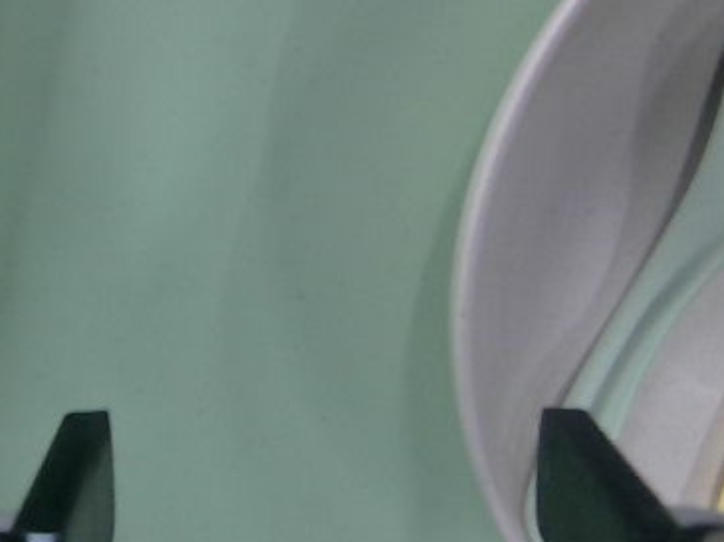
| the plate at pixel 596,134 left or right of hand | Right |
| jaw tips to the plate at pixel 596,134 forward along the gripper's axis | 0.062 m |
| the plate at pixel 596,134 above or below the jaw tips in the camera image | Above |
